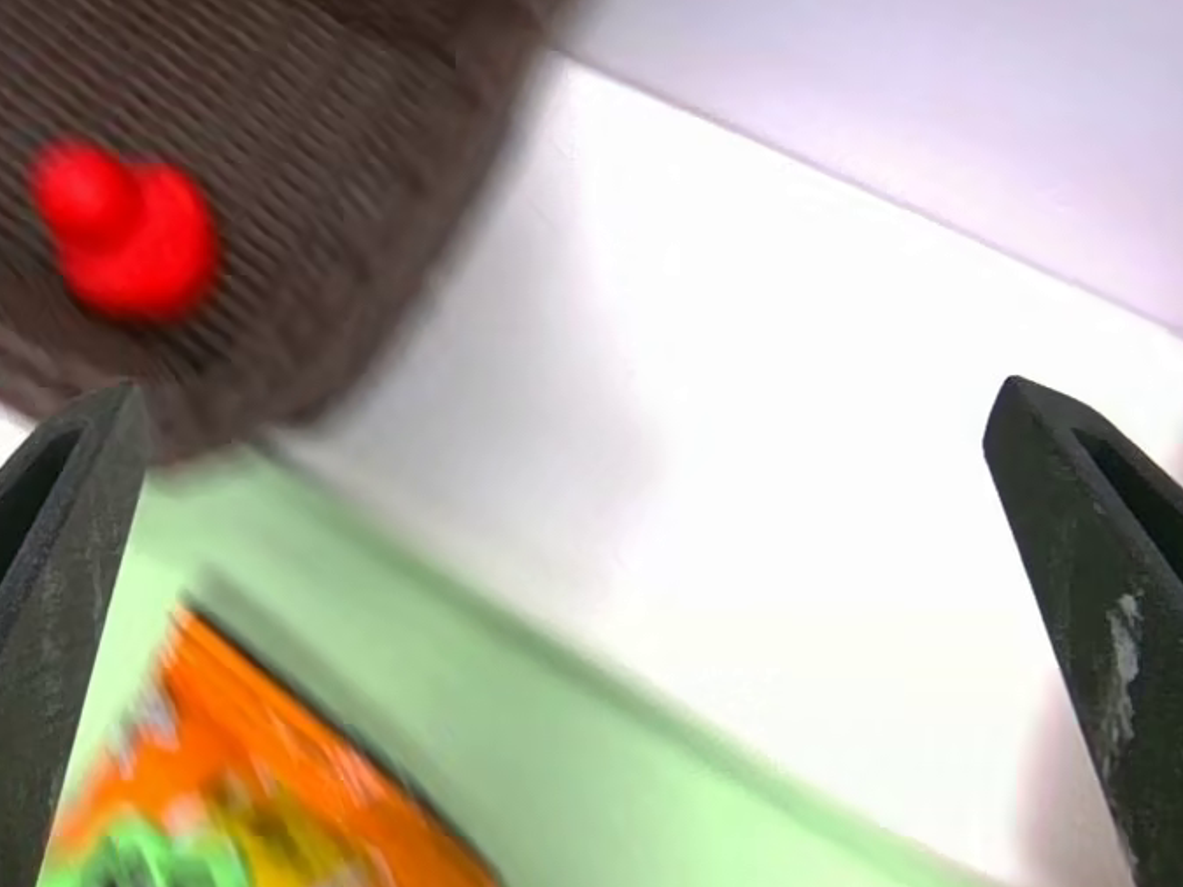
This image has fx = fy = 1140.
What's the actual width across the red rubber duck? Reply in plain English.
Around 51mm, I'd say.
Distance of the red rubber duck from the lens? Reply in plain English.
About 316mm from the camera.
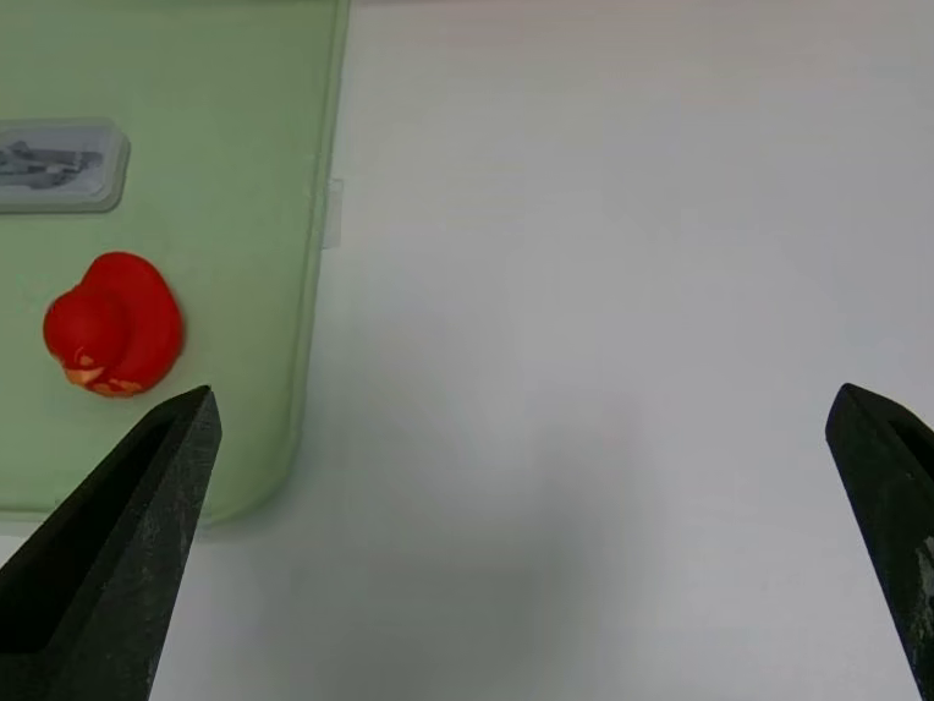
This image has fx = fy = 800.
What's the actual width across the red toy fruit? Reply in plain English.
Around 47mm, I'd say.
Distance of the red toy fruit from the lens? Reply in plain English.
About 258mm from the camera.
